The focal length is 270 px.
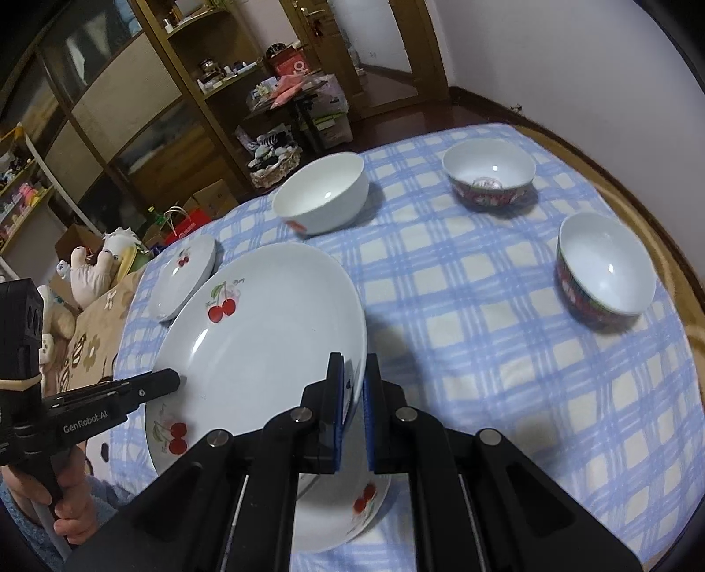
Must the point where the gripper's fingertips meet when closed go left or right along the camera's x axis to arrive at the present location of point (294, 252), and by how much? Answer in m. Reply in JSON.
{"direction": "left", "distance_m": 0.038}

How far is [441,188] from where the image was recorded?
32.9 cm

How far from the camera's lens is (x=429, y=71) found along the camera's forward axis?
1437 mm

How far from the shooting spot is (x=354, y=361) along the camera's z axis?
12.0cm

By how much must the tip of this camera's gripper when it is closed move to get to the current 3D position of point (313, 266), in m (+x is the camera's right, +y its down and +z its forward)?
(-0.025, -0.052, 0.037)

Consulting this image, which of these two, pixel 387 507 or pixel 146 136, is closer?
pixel 387 507

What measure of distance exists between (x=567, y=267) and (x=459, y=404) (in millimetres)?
138

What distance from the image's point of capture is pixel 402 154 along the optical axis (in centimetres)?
40.3

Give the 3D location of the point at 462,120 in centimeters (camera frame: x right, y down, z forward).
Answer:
(70.7, -109.6, 138.0)

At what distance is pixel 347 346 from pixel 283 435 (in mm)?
70

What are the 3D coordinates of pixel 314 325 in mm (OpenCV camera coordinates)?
(-22, 20, 160)

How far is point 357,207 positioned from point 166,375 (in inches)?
10.85

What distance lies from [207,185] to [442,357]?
62.31 inches

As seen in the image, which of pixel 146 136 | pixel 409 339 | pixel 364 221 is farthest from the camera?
pixel 146 136

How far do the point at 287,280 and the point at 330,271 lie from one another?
1.71 inches

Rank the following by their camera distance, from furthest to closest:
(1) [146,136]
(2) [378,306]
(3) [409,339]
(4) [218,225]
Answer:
1. (1) [146,136]
2. (4) [218,225]
3. (2) [378,306]
4. (3) [409,339]

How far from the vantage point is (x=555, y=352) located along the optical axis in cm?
17.3

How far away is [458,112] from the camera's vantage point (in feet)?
4.803

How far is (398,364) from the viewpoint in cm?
22.1

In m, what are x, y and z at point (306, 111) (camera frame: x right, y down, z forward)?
(-0.219, -0.888, 1.105)

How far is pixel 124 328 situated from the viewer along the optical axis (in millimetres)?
430

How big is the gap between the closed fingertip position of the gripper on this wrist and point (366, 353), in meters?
0.022

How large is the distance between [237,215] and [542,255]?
19.31 inches

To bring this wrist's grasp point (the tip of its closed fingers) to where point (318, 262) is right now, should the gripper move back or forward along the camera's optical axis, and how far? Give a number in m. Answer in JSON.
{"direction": "forward", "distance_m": 0.033}

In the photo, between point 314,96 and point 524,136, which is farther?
point 314,96

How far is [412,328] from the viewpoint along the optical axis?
0.235 meters

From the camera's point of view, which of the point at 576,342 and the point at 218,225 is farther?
the point at 218,225
